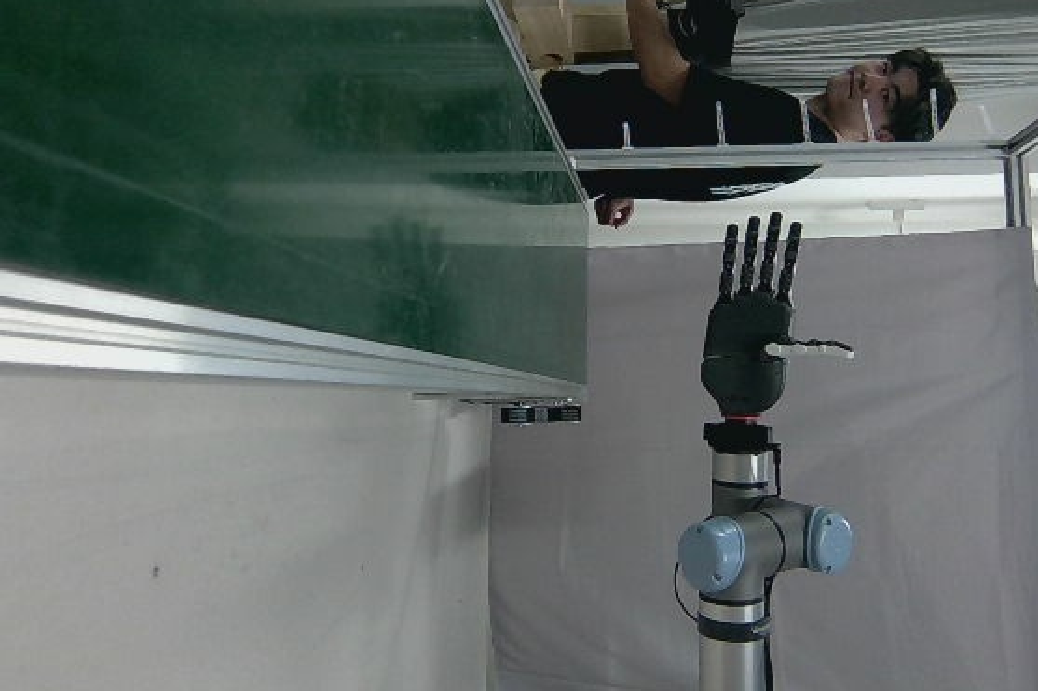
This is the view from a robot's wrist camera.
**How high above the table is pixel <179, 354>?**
0.0 centimeters

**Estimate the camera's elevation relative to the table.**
12.9 centimeters

